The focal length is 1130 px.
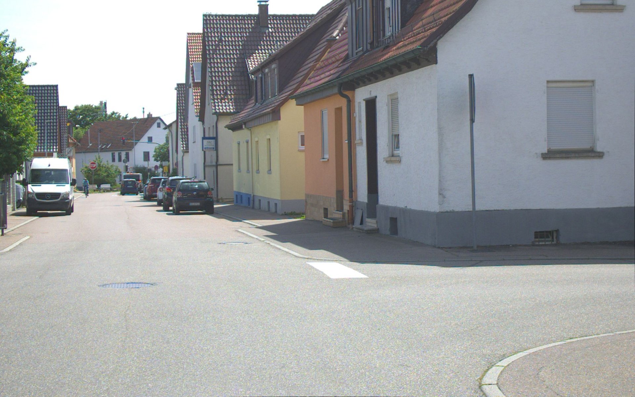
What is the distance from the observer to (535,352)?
33.1 ft

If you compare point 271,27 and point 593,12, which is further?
point 271,27

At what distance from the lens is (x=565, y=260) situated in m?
19.2

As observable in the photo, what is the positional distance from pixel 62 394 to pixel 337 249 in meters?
14.6

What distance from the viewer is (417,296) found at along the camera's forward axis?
13.9 m

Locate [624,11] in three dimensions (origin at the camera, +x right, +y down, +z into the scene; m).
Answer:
(5.95, -3.50, 21.79)

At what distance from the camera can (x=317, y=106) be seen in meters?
35.0

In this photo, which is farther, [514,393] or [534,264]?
[534,264]

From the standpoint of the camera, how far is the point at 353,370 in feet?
29.5

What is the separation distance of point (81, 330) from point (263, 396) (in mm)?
3575

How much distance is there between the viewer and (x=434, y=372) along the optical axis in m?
9.03

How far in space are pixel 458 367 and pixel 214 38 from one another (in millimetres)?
61379

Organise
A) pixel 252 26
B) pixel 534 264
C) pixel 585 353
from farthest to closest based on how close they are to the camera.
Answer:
pixel 252 26
pixel 534 264
pixel 585 353

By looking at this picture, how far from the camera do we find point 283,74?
4629cm

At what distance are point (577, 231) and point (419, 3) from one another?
23.2 feet

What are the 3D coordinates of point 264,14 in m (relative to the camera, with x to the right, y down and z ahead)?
(-3.10, -10.87, 68.70)

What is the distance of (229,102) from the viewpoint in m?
64.2

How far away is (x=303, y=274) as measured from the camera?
55.7 feet

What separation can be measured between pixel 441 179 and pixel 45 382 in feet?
47.0

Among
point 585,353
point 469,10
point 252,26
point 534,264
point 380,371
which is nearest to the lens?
point 380,371

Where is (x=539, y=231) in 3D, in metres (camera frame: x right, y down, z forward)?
(4.27, 0.70, 21.61)

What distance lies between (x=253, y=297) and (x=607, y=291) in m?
4.45

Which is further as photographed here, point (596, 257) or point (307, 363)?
point (596, 257)
